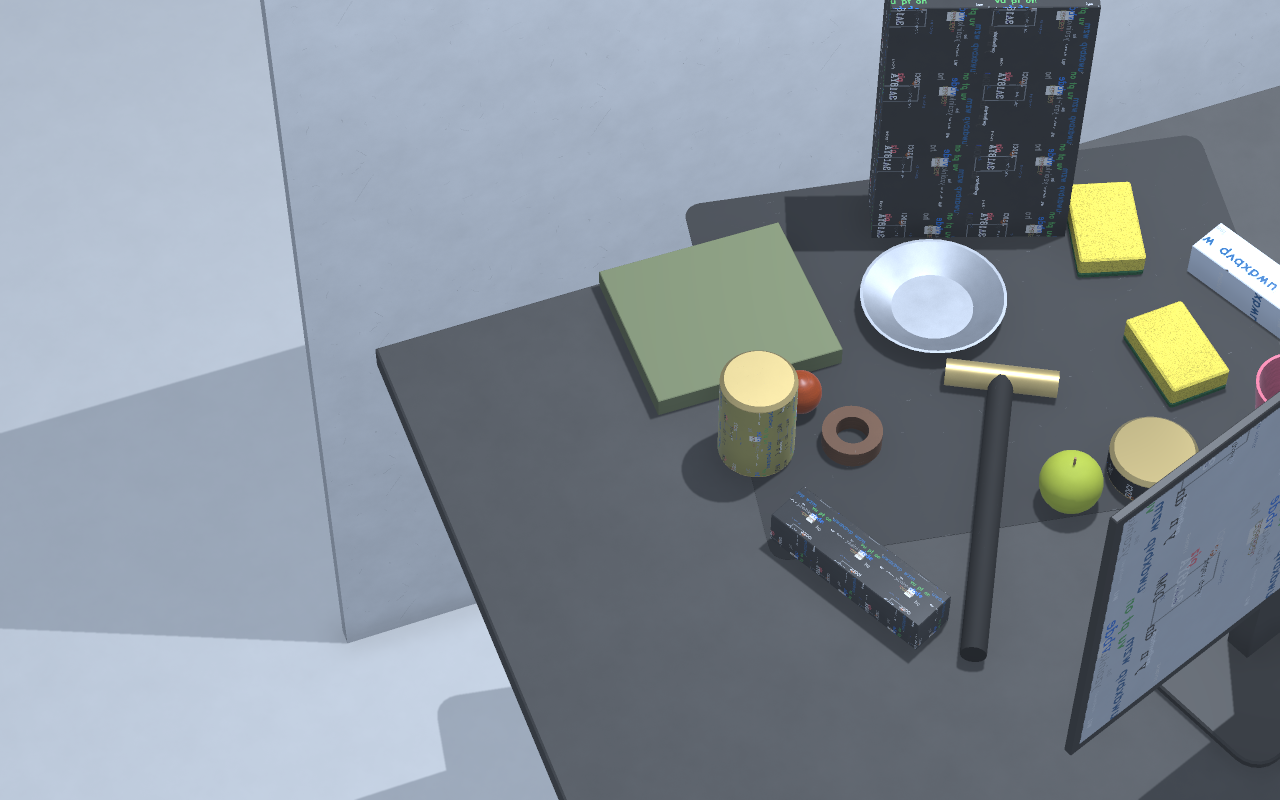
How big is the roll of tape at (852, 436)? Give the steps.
Physical size ≈ 5.8 cm
Edges: (821, 436), (882, 436)
Apparent size = 882 - 821 = 61 px
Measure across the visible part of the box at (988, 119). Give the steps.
Physical size ≈ 20.1 cm
Edges: (875, 119), (1082, 119)
Apparent size = 1082 - 875 = 207 px
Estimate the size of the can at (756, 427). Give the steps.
Physical size ≈ 12.5 cm
Edges: (755, 476), (759, 350)
Apparent size = sqrt((759 - 755)^2 + (476 - 350)^2) = 126 px
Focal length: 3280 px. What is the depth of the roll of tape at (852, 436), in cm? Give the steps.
Distance = focal length * physical size / apparent size = 3280 * 5.8 / 61 = 311.9 cm
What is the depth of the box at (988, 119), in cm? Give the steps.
Distance = focal length * physical size / apparent size = 3280 * 20.1 / 207 = 318.5 cm
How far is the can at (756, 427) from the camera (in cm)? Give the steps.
Distance = focal length * physical size / apparent size = 3280 * 12.5 / 126 = 325.4 cm
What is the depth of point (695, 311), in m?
3.234
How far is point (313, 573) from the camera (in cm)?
418.6
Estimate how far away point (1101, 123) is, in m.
3.862
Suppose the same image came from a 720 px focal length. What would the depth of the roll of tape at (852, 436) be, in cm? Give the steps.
Distance = focal length * physical size / apparent size = 720 * 5.8 / 61 = 68.5 cm
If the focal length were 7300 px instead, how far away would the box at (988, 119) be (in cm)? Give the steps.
Distance = focal length * physical size / apparent size = 7300 * 20.1 / 207 = 708.8 cm
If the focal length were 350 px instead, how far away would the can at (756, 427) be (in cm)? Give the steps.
Distance = focal length * physical size / apparent size = 350 * 12.5 / 126 = 34.7 cm
